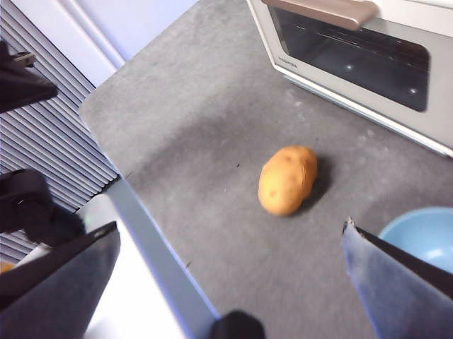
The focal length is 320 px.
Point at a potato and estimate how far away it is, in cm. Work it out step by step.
Location: (287, 179)
Edges: (275, 215), (298, 145)
Size in the image = sqrt((298 - 275)^2 + (215 - 145)^2) = 74 px
True size ≈ 9.2 cm
Depth = focal length * true size / size in the image = 320 * 9.2 / 74 = 39.8 cm
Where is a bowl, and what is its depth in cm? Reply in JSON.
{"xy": [425, 236], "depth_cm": 31.7}
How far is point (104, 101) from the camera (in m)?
0.75
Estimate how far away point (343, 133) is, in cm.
44.3
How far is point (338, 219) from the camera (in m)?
0.38
